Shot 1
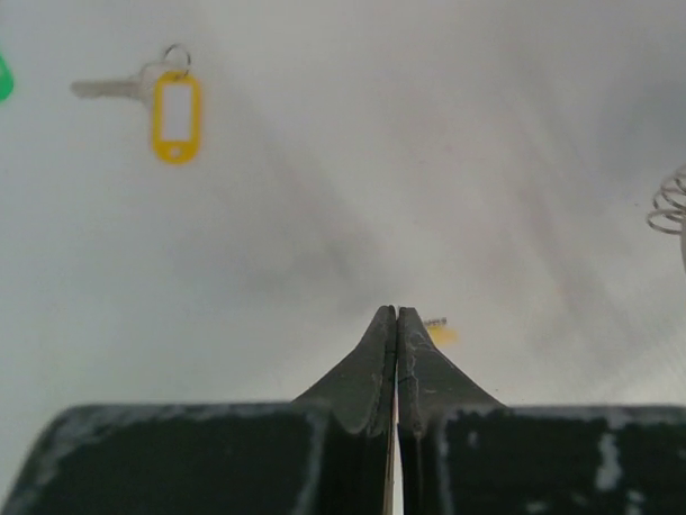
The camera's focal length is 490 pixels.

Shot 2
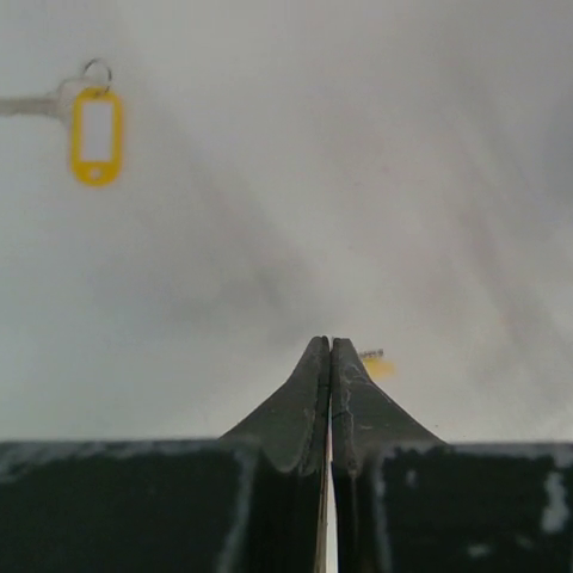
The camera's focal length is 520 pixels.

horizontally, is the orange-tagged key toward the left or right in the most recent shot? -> left
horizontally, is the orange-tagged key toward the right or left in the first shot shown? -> left
